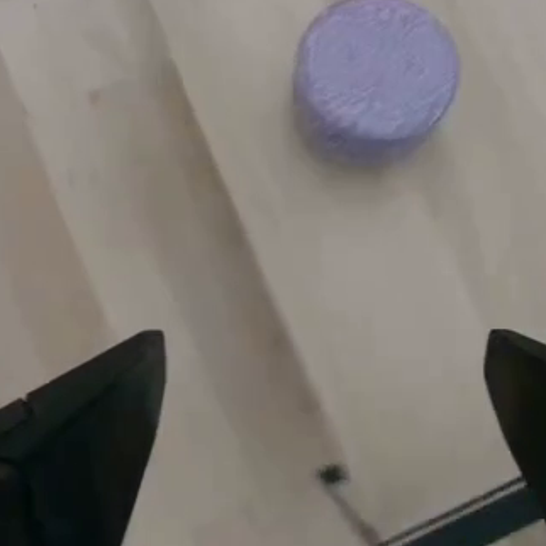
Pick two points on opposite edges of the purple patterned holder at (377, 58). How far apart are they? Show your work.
Real size ≈ 6.1 cm
Edges: (295, 79), (456, 79)
Size in pixels = 456 − 295 = 161 px
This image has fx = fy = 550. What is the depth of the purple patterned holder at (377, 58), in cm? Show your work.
Distance = focal length × real size ÷ size in pixels = 550 × 6.1 ÷ 161 = 20.8 cm
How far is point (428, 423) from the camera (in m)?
0.214
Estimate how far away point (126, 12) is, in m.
0.416
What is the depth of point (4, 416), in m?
0.069
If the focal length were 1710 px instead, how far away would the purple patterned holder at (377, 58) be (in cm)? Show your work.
Distance = focal length × real size ÷ size in pixels = 1710 × 6.1 ÷ 161 = 64.8 cm
